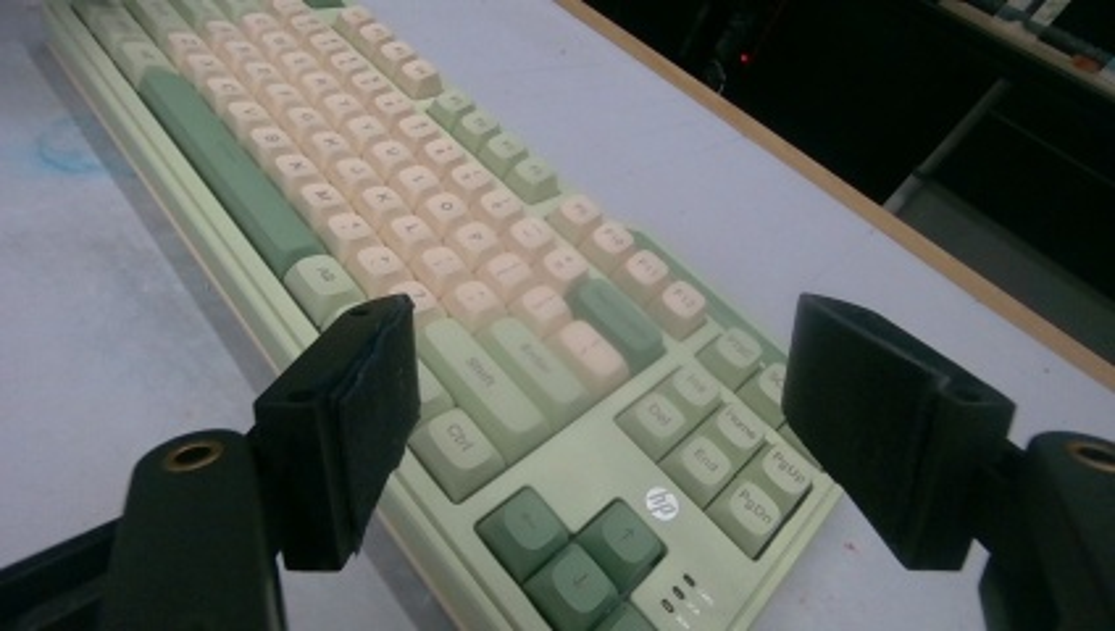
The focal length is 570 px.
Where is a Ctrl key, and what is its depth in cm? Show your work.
Location: (450, 445)
Edges: (431, 419), (480, 484)
Size in the image = √((480 - 431)² + (484 - 419)²) = 81 px
Physical size ≈ 2.2 cm
Depth = focal length · physical size / size in the image = 570 · 2.2 / 81 = 15.5 cm
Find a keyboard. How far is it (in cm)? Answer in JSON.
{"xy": [608, 492], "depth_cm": 16.5}
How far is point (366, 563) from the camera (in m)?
0.15
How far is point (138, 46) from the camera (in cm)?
23.3
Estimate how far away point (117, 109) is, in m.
0.22
